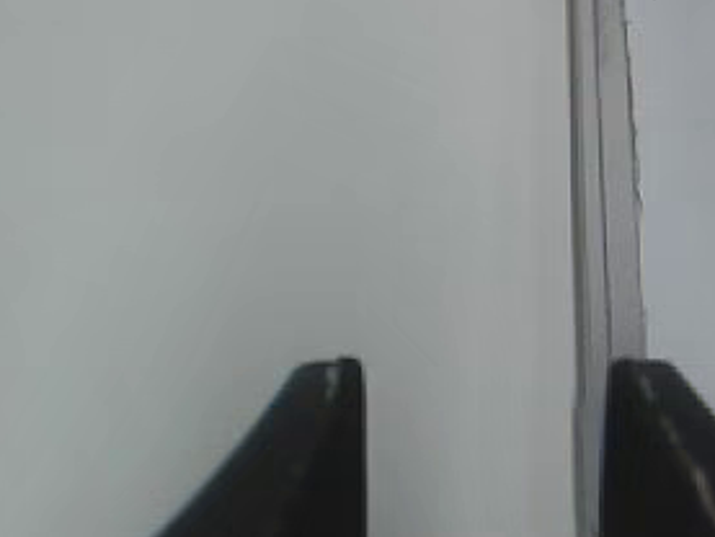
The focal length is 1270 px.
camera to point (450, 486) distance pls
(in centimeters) The camera is 35.7 centimeters from point (450, 486).
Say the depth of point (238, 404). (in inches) Close to 14.7 inches.
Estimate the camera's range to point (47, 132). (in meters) 0.427 meters.
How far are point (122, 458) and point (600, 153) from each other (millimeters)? They're about 173 millimeters apart.
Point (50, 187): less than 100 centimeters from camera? Yes.
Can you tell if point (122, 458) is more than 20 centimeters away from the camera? Yes.
